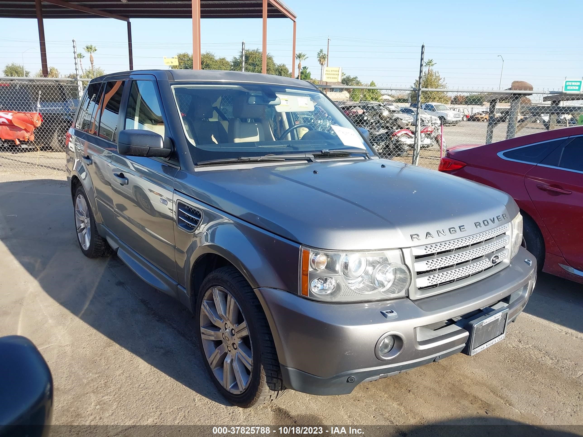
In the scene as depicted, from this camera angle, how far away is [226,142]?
3.12 m

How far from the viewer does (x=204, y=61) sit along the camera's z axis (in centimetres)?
4762

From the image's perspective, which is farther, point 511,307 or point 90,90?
point 90,90

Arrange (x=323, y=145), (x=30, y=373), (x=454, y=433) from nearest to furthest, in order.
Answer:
(x=30, y=373), (x=454, y=433), (x=323, y=145)

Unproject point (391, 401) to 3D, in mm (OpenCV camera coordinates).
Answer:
(595, 1092, 2695)

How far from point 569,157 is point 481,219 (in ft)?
7.57

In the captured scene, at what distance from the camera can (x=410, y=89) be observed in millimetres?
7637

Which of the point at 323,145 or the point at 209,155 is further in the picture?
the point at 323,145

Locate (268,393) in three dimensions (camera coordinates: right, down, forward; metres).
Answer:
(-0.12, 0.92, 2.36)

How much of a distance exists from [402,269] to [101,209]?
321 centimetres

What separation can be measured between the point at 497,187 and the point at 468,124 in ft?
41.6

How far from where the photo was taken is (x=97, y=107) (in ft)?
15.0

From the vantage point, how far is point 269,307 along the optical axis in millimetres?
2152

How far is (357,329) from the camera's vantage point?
1983 millimetres

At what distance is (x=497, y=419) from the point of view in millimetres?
2555

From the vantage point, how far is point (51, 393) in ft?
4.48

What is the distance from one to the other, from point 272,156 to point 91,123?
2.55m

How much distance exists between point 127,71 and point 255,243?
2.67 metres

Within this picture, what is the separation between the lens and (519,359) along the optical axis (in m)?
3.18

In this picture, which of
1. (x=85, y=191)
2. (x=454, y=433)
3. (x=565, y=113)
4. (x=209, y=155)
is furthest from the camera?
(x=565, y=113)

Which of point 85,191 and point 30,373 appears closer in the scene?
point 30,373

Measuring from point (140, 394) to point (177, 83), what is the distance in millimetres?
2127

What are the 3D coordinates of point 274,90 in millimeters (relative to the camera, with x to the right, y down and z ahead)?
(-141, -1055, 3717)
